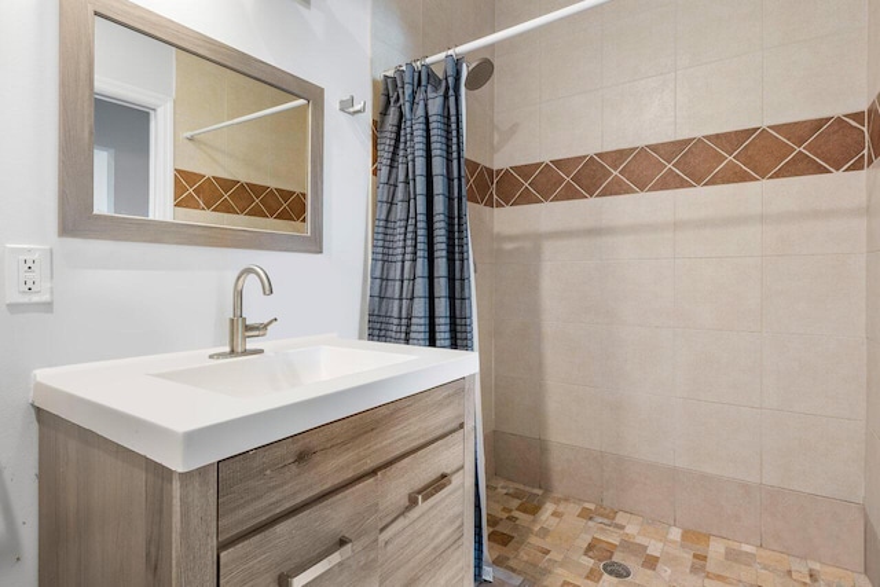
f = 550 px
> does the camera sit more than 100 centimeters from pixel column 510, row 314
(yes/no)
yes
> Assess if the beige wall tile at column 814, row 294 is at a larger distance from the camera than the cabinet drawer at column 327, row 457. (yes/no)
yes
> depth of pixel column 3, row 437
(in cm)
106.2 centimeters
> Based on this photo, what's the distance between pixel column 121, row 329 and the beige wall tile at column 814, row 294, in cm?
206.7 centimeters
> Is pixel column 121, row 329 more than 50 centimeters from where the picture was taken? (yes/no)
yes
